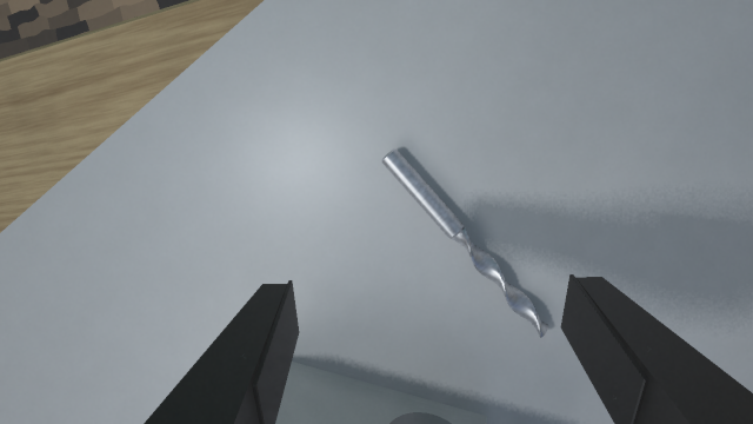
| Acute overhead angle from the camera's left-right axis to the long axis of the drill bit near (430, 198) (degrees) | 46 |
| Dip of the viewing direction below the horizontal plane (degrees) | 68 |
